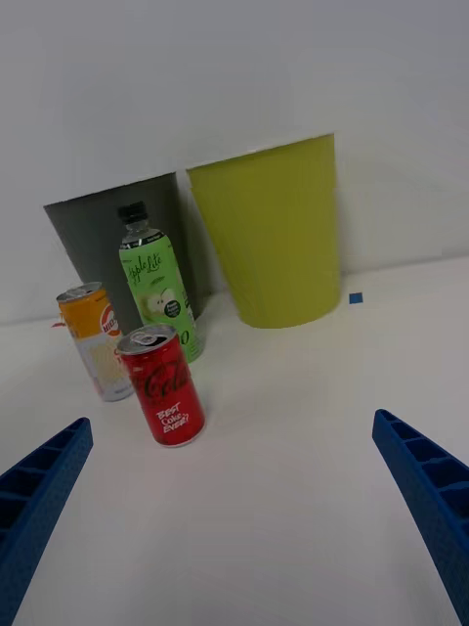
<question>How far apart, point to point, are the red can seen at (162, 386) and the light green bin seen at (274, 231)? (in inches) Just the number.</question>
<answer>9.4</answer>
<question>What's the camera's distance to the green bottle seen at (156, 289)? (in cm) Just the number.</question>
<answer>44.9</answer>
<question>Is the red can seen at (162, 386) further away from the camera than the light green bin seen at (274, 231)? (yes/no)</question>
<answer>no</answer>
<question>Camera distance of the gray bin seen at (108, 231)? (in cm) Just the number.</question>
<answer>49.6</answer>
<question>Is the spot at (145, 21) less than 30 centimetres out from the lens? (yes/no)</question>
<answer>no</answer>
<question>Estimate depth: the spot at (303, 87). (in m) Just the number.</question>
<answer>0.537</answer>
